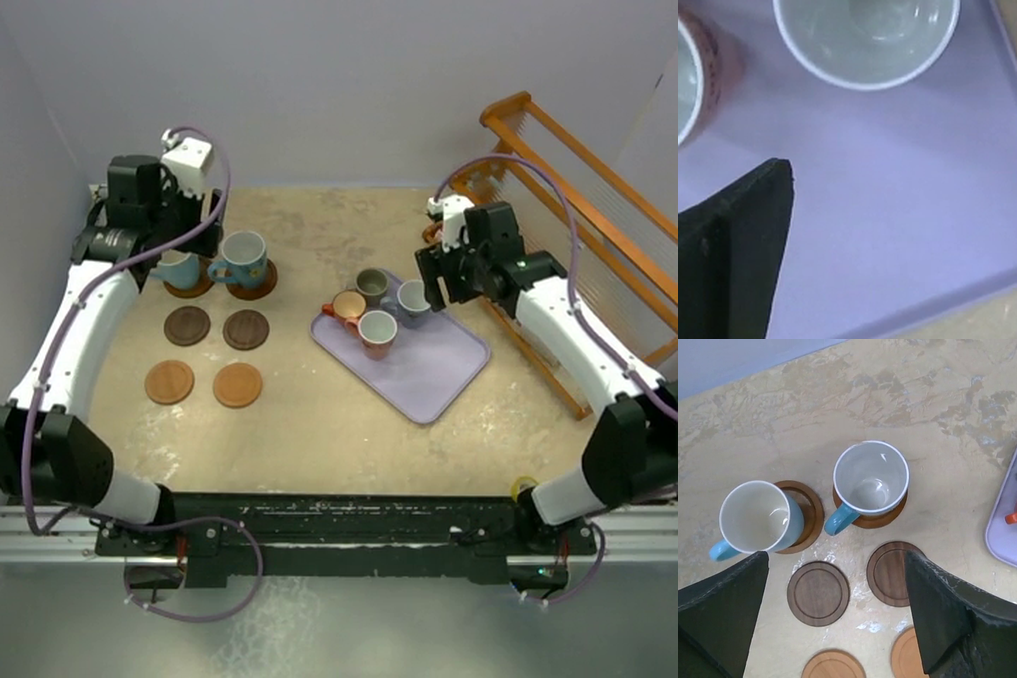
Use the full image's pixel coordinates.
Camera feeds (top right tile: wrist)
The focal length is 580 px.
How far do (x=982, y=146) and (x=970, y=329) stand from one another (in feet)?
0.354

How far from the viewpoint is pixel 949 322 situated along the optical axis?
334mm

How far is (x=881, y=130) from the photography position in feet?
1.006

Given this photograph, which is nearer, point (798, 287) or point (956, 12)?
point (956, 12)

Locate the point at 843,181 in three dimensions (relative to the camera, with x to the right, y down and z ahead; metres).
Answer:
(-0.001, 0.006, 0.316)

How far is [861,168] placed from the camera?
1.028 ft

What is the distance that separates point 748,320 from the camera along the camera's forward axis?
4.82 inches

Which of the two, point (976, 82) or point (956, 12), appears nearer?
point (956, 12)

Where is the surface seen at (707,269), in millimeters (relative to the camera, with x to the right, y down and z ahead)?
(-22, 16, 100)

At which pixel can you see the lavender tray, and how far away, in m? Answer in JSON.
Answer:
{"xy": [934, 189], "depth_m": 0.312}

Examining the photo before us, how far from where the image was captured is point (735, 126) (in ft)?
1.033

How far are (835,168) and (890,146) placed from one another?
0.032 m

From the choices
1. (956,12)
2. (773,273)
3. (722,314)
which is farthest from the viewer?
(956,12)

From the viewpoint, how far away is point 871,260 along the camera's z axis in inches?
12.83

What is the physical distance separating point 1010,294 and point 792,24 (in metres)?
0.200

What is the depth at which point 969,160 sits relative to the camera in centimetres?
30.5

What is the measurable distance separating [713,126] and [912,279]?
0.448 feet

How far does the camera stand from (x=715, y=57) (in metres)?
0.232
